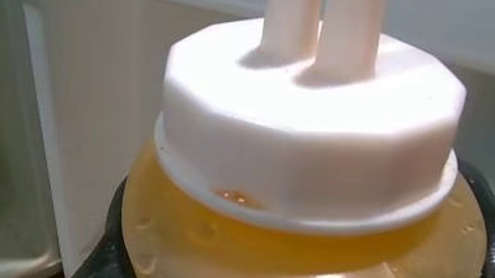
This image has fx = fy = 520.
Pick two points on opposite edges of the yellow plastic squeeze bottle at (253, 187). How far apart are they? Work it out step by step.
Actual span ≈ 4.3 cm
Endpoints: (123, 206), (455, 160)
Span in pixels = √((455 - 123)² + (206 - 160)²) = 335 px
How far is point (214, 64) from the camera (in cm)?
6.2
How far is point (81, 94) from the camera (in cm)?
32.7
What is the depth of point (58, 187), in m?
0.35
